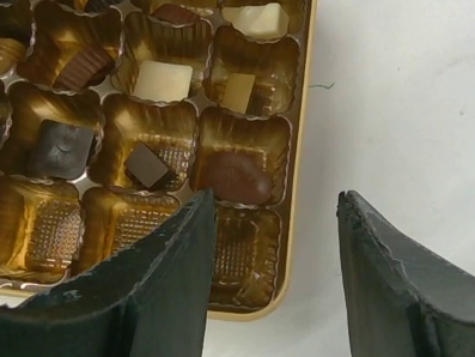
- Is the 0.8 in finger gap wide enough to fit the chocolate at column 239, row 182?
A. Yes B. No
- B. No
- In the picture, would the chocolate at column 239, row 182 be moved right or left to get to the small shiny dimpled tray at column 98, row 97?
A. left B. right
- A. left
- With the chocolate at column 239, row 182 as the reference, is the small shiny dimpled tray at column 98, row 97 down or up on screen?
A. down B. up
- B. up
